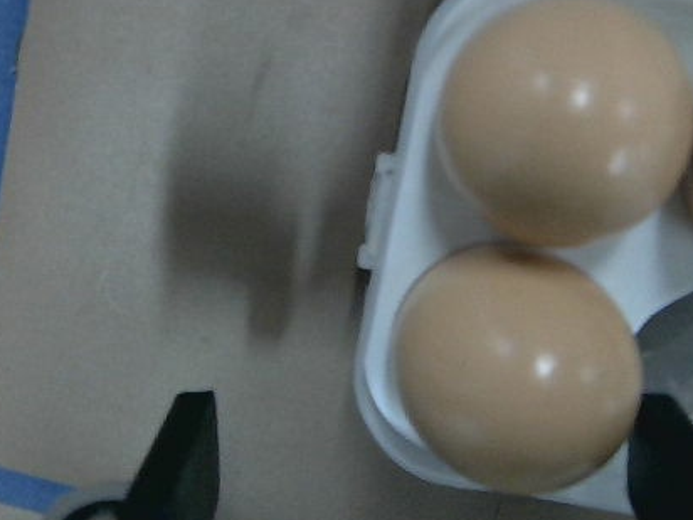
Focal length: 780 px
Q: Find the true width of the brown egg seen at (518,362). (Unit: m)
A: ~0.043 metres
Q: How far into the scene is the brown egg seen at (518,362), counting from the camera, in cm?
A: ~13.3 centimetres
